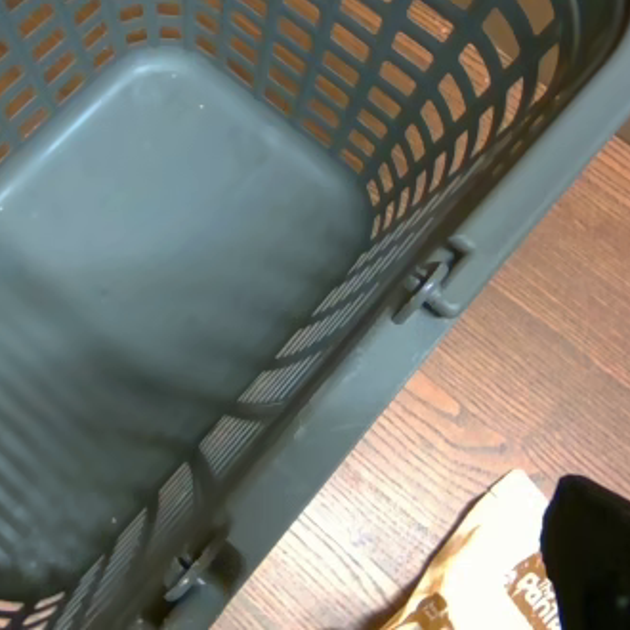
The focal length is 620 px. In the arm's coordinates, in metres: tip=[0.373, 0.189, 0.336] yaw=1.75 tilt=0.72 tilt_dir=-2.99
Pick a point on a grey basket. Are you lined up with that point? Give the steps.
Grey basket: pixel (567, 153)
Going straight down, the gripper lands at: (216, 491)
Error right in the image: about 0.086 m
Error up in the image: about 0.081 m
Image right, in the arm's axes = (cos(yaw), sin(yaw)) = (cos(1.75), sin(1.75)) = (-0.178, 0.984)
Image up, in the arm's axes = (-sin(yaw), cos(yaw)) = (-0.984, -0.178)
Move = error right * image right + error up * image up = 0.086 * (-0.178, 0.984) + 0.081 * (-0.984, -0.178) = (-0.095, 0.070) m
New position = tip + move = (0.373, 0.189) + (-0.095, 0.070) = (0.278, 0.259) m
Length of the move = sqrt((-0.095)^2 + 0.070^2) = 0.118 m
Lined up (within 0.02 m)? 0.118 >= 0.02, so no
